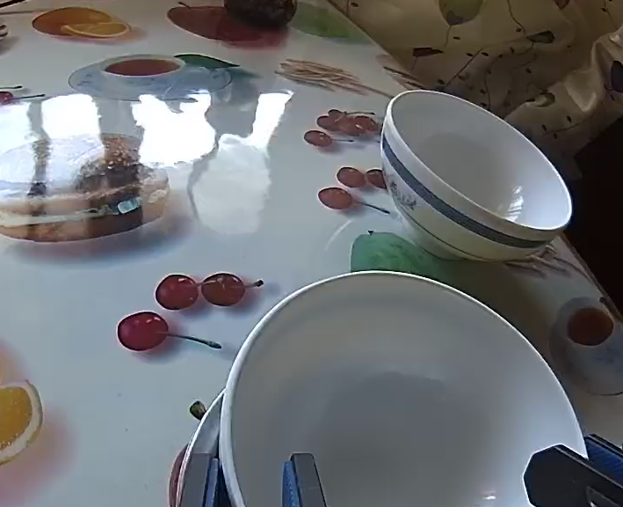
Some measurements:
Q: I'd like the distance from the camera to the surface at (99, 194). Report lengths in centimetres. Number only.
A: 25.2
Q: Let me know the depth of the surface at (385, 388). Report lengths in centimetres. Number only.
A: 15.9
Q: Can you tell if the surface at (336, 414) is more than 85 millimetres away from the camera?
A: yes
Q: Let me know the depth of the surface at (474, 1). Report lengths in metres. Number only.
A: 0.526
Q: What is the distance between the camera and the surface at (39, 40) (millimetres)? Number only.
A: 345
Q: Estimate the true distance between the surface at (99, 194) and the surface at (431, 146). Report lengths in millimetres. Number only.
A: 179
